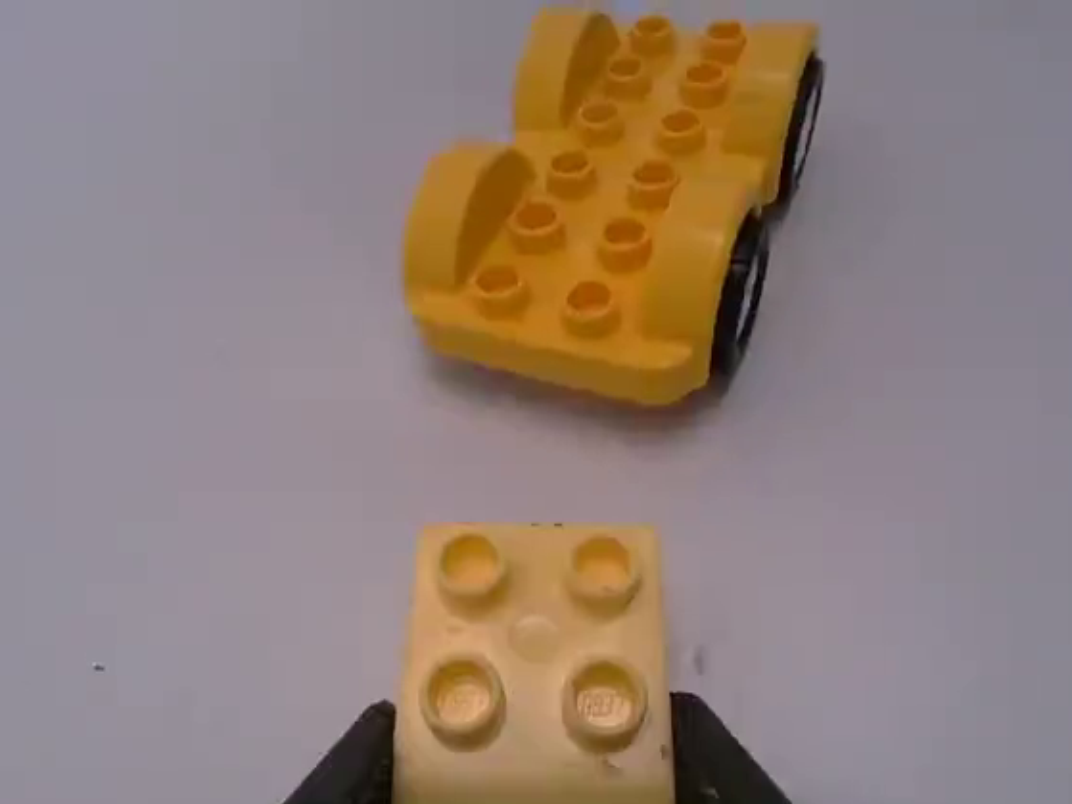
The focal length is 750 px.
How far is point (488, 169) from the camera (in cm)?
12.9
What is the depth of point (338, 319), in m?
0.159
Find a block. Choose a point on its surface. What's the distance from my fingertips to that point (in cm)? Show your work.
Where the fingertips would meet: at (536, 739), depth ≈ 9.5 cm
Block: at (536, 737), depth ≈ 8.1 cm
Forward = object depth - fingertip depth = 8.1 - 9.5 = -1.4 cm
Right of the fingertips ≈ 0.0 cm
Down from the fingertips ≈ -0.5 cm
Straight-line distance = sqrt(forward^2 + right^2 + down^2) = sqrt((-1.4)^2 + 0.0^2 + (-0.5)^2) = 1.5 cm
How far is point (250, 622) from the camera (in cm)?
12.2
